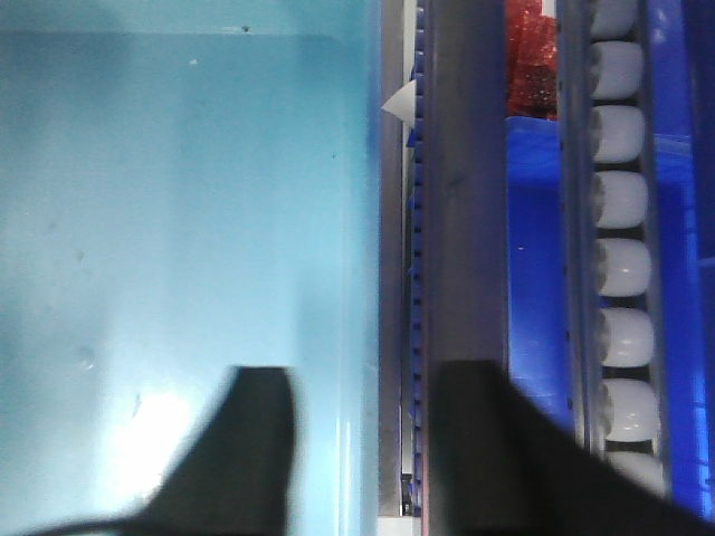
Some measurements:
Operator: Give me the direct distance from the surface at <332, 277> to the blue box at <180, 201>.
A) 77 millimeters B) 153 millimeters C) 604 millimeters D) 304 millimeters
Robot: A) 77 millimeters
Operator: Give me the direct distance from the surface at <216, 428> to the surface at <11, 228>.
A) 36 millimeters B) 217 millimeters C) 119 millimeters D) 65 millimeters
Robot: B) 217 millimeters
Operator: Give me the direct distance from the surface at <581, 270> to the surface at <181, 39>.
A) 113 millimeters B) 221 millimeters
Robot: B) 221 millimeters
Operator: Give me the direct distance from the surface at <168, 180> to the surface at <291, 449>.
A) 187 millimeters B) 101 millimeters
Robot: A) 187 millimeters
Operator: In this picture, how far from the camera is the blue box at <180, 201>?
A) 357 millimeters B) 250 millimeters C) 508 millimeters
Robot: B) 250 millimeters
Operator: Please report the distance between the lens and the surface at <581, 270>.
A) 275 millimeters B) 67 millimeters C) 33 millimeters D) 136 millimeters
Robot: A) 275 millimeters
Operator: i need the depth for the surface at <181, 39>
A) 470 millimeters B) 257 millimeters C) 141 millimeters
Robot: B) 257 millimeters
